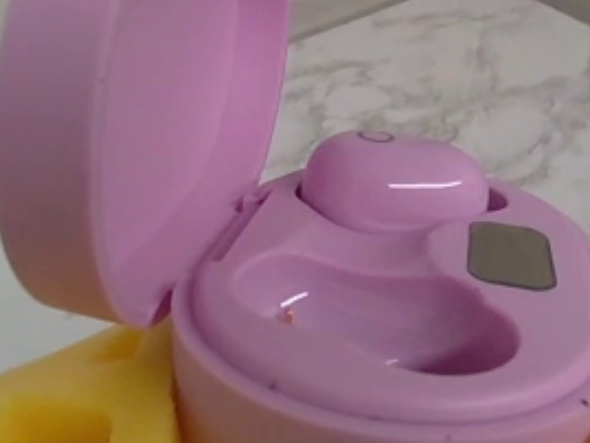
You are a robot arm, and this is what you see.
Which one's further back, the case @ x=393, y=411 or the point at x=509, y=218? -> the point at x=509, y=218
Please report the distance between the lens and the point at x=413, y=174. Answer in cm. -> about 9.5cm
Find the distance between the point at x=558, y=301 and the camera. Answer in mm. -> about 79mm
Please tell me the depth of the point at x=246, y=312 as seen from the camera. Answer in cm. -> about 7.7cm
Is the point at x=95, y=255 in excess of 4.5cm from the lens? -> yes
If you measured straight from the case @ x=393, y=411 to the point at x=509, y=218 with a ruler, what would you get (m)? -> about 0.036m
